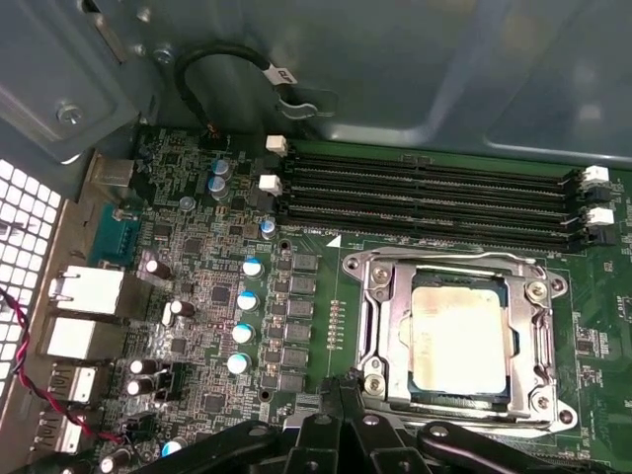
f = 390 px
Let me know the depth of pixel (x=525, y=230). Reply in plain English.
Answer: The z-distance from the camera to pixel (x=525, y=230) is 185 millimetres.
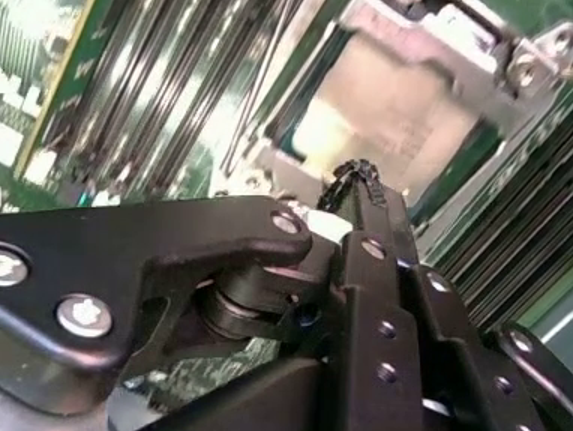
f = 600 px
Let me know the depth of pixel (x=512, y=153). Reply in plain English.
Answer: The z-distance from the camera to pixel (x=512, y=153) is 177 millimetres.
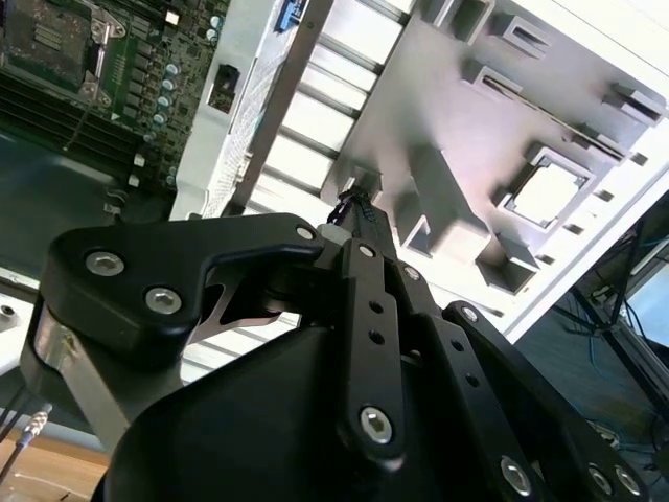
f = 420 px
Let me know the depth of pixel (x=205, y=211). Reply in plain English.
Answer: The z-distance from the camera to pixel (x=205, y=211) is 229 millimetres.
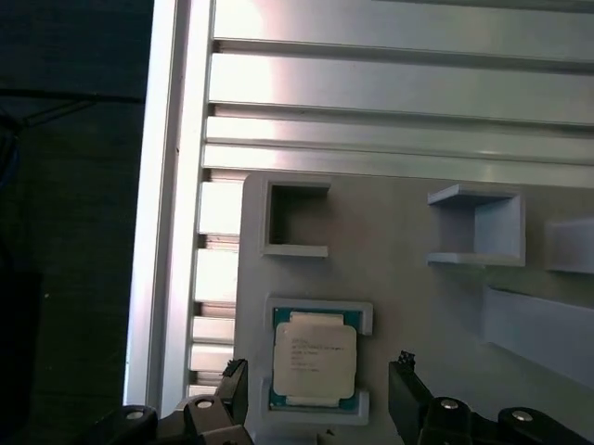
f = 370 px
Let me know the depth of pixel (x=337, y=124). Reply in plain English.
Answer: The z-distance from the camera to pixel (x=337, y=124) is 223 millimetres.
